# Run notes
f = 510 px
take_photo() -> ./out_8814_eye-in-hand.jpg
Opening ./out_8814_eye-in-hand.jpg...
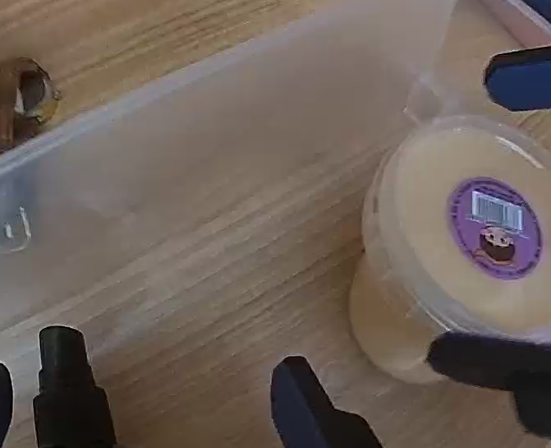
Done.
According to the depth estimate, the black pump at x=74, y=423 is 11.8 cm from the camera.
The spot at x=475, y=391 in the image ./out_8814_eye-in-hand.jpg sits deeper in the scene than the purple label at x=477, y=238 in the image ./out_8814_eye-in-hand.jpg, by 4.7 cm.
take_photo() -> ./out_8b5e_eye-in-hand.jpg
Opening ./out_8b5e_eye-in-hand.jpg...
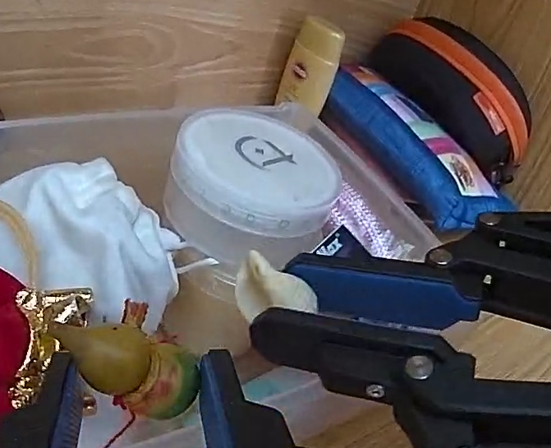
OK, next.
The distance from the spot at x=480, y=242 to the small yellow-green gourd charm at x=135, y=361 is 11.2 cm.
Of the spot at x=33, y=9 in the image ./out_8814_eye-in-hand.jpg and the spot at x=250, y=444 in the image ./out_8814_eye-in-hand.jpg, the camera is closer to the spot at x=250, y=444 in the image ./out_8814_eye-in-hand.jpg.
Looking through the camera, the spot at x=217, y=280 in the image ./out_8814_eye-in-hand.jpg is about 17.9 cm away.
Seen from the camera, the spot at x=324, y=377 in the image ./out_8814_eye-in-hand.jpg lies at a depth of 16.5 cm.
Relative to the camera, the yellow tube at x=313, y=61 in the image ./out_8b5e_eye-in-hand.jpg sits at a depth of 38.8 cm.
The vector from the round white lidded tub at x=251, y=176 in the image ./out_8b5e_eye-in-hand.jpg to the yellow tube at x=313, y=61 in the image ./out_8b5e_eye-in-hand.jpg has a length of 24.3 cm.
